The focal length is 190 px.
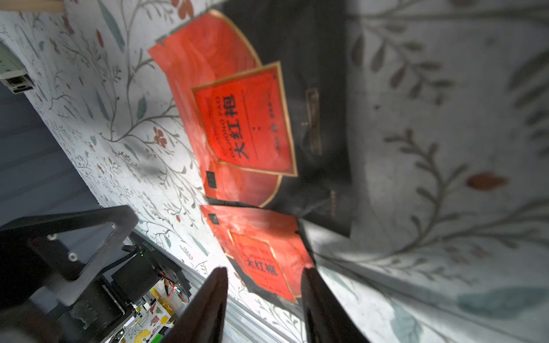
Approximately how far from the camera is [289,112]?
2.71 inches

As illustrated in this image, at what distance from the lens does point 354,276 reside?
0.09 metres

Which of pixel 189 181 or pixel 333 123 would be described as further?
pixel 189 181

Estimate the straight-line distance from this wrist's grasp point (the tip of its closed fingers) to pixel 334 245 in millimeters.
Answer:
36

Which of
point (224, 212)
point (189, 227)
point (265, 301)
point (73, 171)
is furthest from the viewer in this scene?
point (73, 171)

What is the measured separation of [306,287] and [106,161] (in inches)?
11.63

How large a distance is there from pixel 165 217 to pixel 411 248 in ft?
0.75

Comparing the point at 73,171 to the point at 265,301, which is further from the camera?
the point at 73,171

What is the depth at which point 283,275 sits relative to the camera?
0.404ft

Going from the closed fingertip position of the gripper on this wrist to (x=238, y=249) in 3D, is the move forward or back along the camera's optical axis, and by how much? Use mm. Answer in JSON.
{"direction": "forward", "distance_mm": 47}

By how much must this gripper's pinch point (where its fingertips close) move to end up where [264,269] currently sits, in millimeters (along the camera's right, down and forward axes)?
(-1, 15, 39)

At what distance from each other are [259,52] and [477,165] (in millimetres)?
69

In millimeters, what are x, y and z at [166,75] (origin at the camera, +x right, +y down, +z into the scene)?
(-52, -46, 102)

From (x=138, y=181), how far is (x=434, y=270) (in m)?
0.25

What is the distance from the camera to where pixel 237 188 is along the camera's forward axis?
0.11 meters

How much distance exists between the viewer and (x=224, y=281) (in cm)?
9.0

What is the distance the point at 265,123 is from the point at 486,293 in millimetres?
91

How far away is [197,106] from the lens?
0.312 feet

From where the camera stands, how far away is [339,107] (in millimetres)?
61

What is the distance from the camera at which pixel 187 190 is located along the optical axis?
0.507 ft

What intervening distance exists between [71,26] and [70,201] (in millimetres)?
525

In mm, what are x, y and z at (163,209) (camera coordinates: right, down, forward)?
(-114, 43, 214)

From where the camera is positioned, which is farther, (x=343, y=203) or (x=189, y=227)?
(x=189, y=227)

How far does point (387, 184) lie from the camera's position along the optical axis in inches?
2.51

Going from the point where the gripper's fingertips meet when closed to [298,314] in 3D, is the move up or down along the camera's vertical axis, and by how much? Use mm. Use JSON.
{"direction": "down", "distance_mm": 49}

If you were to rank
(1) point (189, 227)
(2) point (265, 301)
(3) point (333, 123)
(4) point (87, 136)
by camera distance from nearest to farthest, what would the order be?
(3) point (333, 123) < (2) point (265, 301) < (1) point (189, 227) < (4) point (87, 136)

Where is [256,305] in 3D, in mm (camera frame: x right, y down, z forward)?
(-10, 124, 186)
